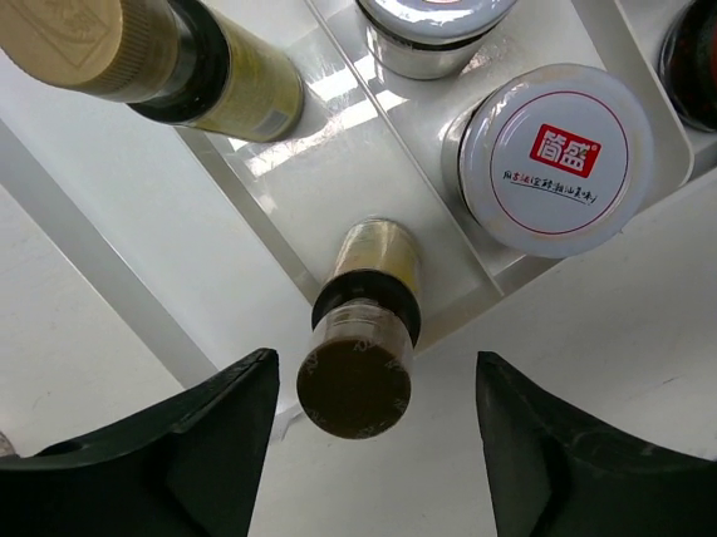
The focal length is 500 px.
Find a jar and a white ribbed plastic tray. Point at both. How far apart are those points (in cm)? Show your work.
Jar: pixel (548, 163), depth ≈ 15.7 cm
White ribbed plastic tray: pixel (361, 157), depth ≈ 24.8 cm
Offset in the image plane ≈ 7.2 cm
Depth offset = 24.8 − 15.7 = 9.1 cm
Total distance = √(offset in the image plane² + depth offset²) = √(7.2² + 9.1²) = 11.6 cm
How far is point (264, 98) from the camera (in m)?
0.18
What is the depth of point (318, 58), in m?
0.23
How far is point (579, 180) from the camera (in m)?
0.16
